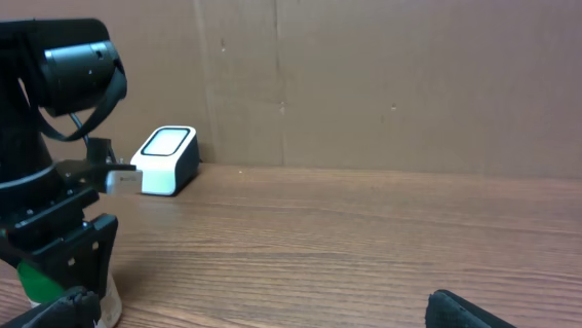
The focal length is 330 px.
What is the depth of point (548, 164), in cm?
53.2
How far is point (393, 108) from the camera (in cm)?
55.8
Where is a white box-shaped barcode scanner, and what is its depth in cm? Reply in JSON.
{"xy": [166, 158], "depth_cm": 55.7}
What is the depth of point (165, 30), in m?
0.607
